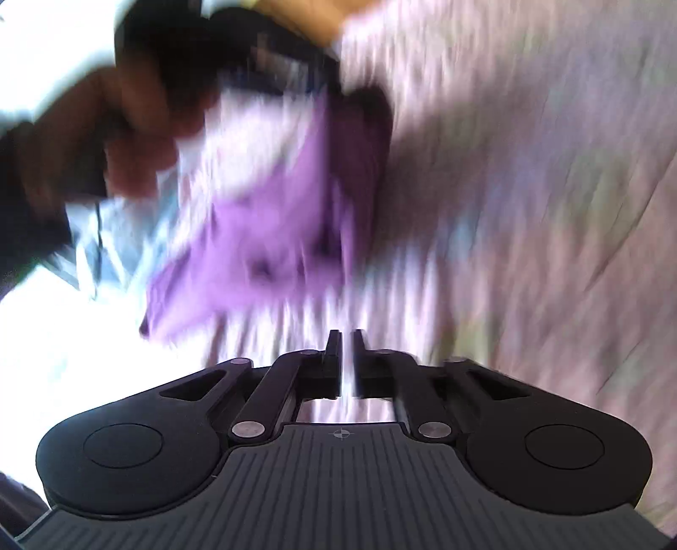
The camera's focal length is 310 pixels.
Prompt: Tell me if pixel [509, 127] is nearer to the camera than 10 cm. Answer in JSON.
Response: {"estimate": false}

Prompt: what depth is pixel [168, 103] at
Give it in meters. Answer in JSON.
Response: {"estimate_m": 0.115}

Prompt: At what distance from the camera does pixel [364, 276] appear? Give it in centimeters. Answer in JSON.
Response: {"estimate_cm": 24.0}

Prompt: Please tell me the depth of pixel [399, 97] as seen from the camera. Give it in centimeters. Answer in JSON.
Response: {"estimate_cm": 31.8}

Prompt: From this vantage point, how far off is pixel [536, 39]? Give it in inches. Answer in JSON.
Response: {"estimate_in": 8.3}

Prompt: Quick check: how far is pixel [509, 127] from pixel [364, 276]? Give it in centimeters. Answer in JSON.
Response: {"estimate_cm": 16.5}

